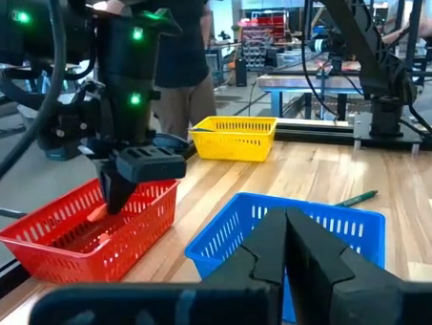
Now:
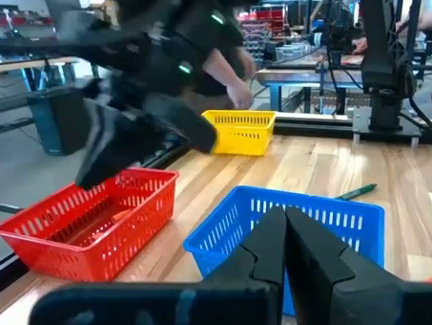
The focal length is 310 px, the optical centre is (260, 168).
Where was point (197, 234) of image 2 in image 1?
[199, 241]
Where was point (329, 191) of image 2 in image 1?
[330, 198]
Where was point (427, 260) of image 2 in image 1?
[428, 267]
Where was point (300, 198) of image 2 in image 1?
[301, 205]
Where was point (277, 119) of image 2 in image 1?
[278, 126]
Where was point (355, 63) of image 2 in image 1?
[355, 69]
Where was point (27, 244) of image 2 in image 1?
[28, 250]
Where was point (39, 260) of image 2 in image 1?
[41, 266]
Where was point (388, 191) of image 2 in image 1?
[389, 198]
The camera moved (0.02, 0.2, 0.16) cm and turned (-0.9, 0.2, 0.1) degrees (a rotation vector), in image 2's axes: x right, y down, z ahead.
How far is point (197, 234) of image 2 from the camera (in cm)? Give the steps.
Match in image 1: (199, 241)
Lens distortion: small
With the camera's turn undone = (199, 241) rotated by (0.9, -0.2, -0.1) degrees = (198, 236)
Disparity in y = 236 - 234 = 2 px, too small to triangulate
Depth by eye ≈ 26.2 cm
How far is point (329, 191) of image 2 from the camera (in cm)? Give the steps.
Match in image 1: (330, 198)
Lens distortion: small
With the camera's turn undone = (330, 198) rotated by (0.9, -0.2, -0.1) degrees = (329, 193)
Disparity in y = 193 - 191 = 2 px, too small to triangulate
Depth by eye ≈ 43.3 cm
